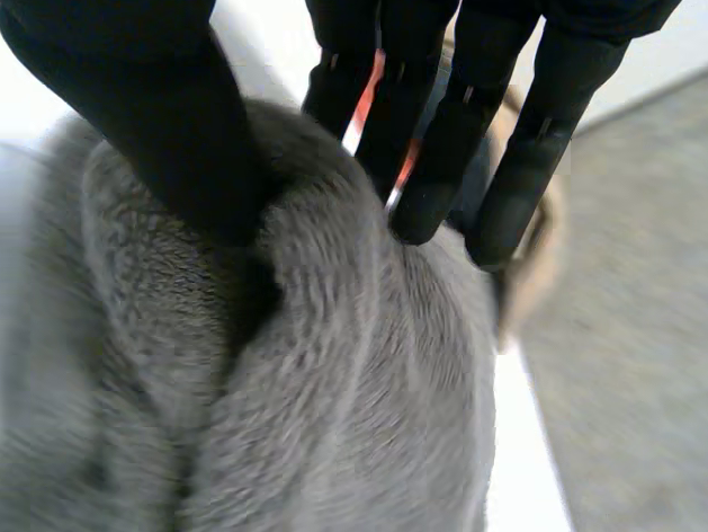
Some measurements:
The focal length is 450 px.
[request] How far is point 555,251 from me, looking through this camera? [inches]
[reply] about 19.9 inches
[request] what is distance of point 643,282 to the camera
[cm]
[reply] about 64.9 centimeters
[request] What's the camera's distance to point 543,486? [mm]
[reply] about 516 millimeters
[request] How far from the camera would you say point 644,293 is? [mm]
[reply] about 642 millimeters
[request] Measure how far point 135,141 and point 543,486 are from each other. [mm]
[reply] about 586 millimeters
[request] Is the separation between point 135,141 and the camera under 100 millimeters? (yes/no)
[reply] yes
